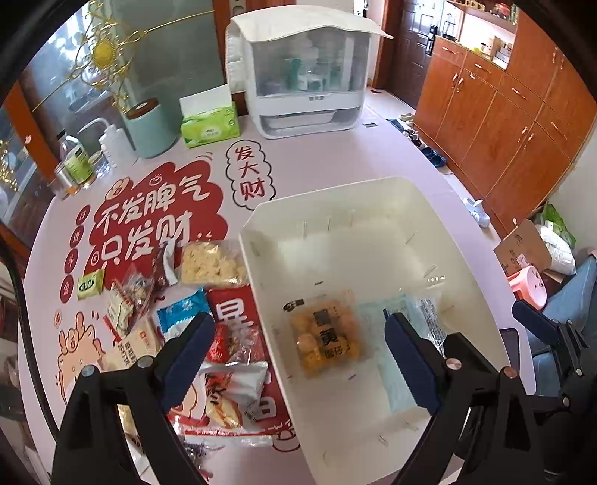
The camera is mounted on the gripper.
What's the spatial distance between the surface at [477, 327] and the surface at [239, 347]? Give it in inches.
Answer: 11.5 inches
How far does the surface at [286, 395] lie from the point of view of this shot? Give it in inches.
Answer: 6.4 inches
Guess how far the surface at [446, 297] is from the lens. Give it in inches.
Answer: 10.3 inches
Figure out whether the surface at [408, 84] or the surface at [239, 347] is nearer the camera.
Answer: The surface at [239, 347]
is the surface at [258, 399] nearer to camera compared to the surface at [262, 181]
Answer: Yes
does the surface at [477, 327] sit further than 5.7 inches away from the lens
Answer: Yes
